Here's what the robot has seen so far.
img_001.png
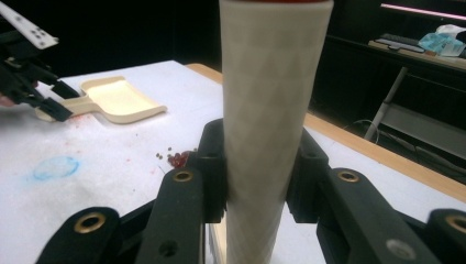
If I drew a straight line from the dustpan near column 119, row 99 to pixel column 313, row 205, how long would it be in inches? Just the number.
18.7
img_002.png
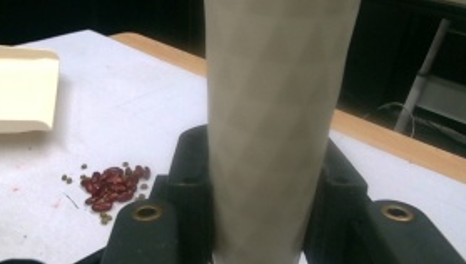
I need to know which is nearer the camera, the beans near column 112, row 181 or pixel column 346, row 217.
pixel column 346, row 217
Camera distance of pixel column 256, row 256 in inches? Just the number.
3.2
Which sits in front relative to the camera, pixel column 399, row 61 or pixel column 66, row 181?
pixel column 66, row 181
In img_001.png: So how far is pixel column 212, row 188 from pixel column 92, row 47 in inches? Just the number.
48.7
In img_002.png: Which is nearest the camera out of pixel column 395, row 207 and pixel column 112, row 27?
pixel column 395, row 207
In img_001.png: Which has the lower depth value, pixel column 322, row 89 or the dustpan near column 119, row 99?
dustpan near column 119, row 99
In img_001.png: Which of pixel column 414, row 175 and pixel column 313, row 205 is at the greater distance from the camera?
pixel column 414, row 175
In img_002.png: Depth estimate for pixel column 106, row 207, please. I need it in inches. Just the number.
11.9
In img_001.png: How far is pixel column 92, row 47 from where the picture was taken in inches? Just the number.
42.1
